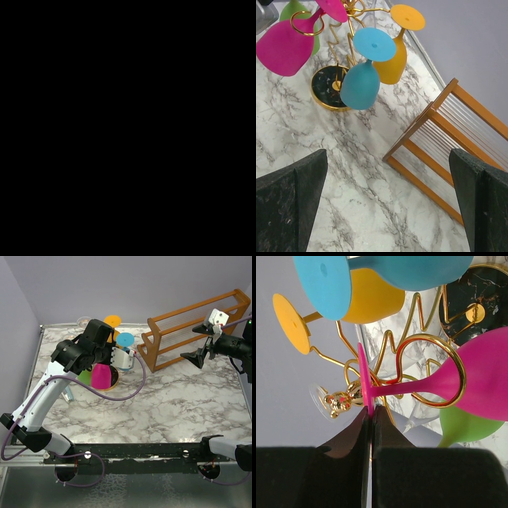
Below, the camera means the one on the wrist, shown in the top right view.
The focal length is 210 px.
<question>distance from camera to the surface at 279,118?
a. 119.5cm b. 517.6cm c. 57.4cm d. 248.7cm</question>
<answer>c</answer>
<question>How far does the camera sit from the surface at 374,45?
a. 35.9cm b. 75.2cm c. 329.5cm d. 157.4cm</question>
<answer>a</answer>
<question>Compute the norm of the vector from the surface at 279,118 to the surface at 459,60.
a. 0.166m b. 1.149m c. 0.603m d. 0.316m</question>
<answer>c</answer>
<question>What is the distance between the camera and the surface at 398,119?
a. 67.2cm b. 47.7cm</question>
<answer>a</answer>
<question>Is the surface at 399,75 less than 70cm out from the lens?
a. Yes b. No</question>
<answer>a</answer>
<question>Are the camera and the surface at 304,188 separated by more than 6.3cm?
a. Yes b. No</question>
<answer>a</answer>
